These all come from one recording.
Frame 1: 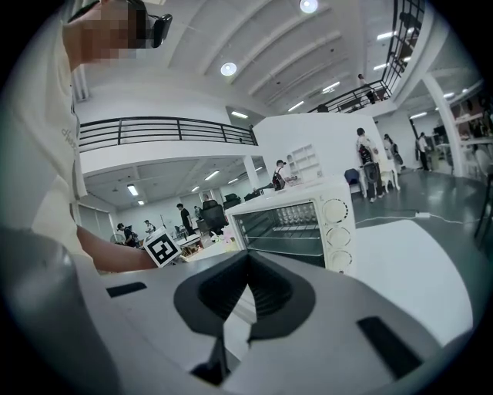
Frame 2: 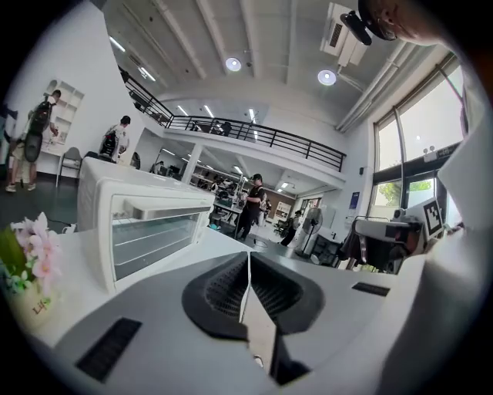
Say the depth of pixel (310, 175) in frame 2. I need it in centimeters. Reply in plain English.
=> The z-distance from the camera to pixel (310, 175) in frame 2 is 318 cm.
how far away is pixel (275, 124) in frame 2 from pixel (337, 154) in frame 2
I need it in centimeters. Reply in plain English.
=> Pixel (337, 154) in frame 2 and pixel (275, 124) in frame 2 sit about 240 cm from each other.
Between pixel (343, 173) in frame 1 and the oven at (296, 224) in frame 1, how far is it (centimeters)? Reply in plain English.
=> The estimated distance from pixel (343, 173) in frame 1 to the oven at (296, 224) in frame 1 is 346 cm.
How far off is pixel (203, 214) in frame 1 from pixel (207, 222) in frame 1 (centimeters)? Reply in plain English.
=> The Euclidean distance from pixel (207, 222) in frame 1 to pixel (203, 214) in frame 1 measures 17 cm.
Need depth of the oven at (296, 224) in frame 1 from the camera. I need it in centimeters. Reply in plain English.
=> The z-distance from the camera to the oven at (296, 224) in frame 1 is 53 cm.
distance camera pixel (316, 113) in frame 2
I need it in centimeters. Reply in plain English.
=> The z-distance from the camera to pixel (316, 113) in frame 2 is 331 cm.
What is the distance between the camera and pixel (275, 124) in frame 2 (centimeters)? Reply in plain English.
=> Pixel (275, 124) in frame 2 is at a depth of 369 cm.
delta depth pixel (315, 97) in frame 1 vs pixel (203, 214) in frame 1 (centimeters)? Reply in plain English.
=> The range offset of pixel (315, 97) in frame 1 beyond pixel (203, 214) in frame 1 is 304 cm.
